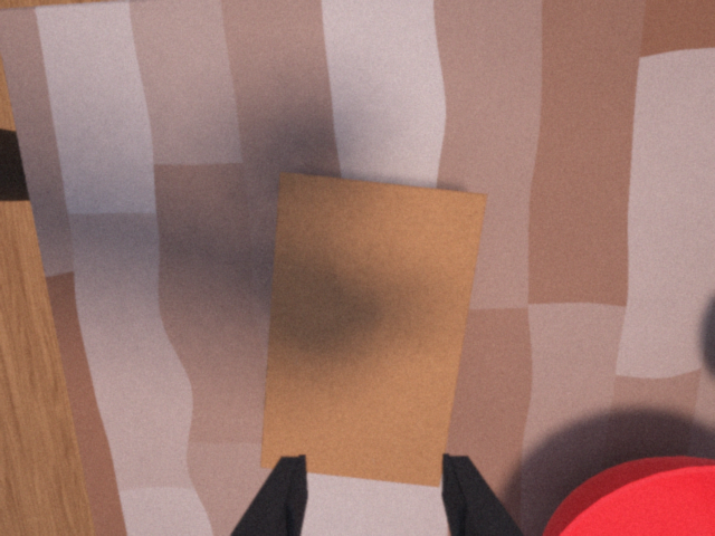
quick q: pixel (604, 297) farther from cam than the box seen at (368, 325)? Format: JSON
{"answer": true}
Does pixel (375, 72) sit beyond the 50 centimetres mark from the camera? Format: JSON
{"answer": false}
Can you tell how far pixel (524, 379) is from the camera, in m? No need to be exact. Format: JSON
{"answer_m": 0.23}
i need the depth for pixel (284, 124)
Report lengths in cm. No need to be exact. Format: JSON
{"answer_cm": 21}
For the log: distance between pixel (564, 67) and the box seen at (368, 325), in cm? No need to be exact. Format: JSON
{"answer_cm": 16}
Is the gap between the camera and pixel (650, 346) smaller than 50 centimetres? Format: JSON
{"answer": true}
